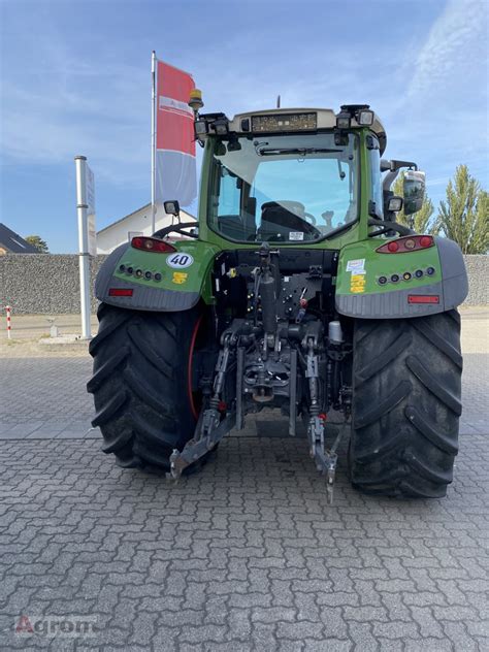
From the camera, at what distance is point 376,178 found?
13.1ft

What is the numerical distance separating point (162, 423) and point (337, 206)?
6.74 ft

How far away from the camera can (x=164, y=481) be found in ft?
11.9

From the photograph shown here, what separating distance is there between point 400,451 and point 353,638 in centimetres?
110

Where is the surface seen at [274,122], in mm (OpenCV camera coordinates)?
(221, -1476, 3672)

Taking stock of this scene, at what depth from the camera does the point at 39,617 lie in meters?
2.23

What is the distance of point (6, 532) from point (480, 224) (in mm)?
28583

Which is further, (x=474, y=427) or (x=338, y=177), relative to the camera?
(x=474, y=427)

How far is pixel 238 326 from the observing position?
3.58m

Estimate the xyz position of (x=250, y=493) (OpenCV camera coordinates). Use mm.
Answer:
(39, 1155, 3490)

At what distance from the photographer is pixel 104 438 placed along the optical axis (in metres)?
3.41

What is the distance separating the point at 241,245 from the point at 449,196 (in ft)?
90.0

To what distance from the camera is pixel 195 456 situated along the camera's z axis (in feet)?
10.1

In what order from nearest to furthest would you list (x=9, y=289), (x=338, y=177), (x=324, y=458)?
(x=324, y=458) < (x=338, y=177) < (x=9, y=289)

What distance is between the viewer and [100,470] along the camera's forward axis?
3.93 m

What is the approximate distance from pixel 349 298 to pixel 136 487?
1.99 metres

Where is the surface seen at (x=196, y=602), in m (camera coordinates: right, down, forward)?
(-0.22, 1.27, 2.32)

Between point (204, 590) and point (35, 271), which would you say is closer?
point (204, 590)

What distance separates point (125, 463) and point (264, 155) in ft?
8.16

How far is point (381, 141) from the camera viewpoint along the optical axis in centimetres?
426

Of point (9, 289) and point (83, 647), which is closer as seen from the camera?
point (83, 647)

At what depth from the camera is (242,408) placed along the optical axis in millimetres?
3316

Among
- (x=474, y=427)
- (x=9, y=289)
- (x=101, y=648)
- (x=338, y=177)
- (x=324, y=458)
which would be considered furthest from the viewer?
(x=9, y=289)
